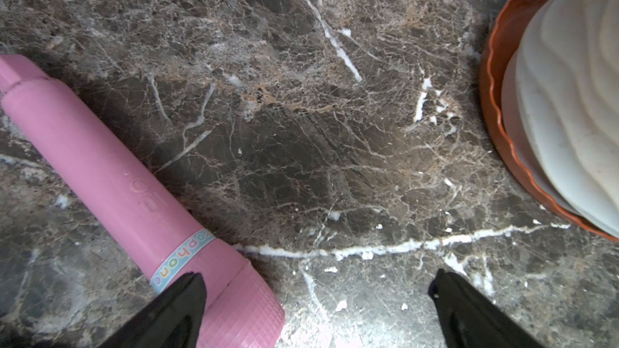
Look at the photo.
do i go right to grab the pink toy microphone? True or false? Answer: False
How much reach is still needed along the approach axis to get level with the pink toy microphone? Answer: 2.8 cm
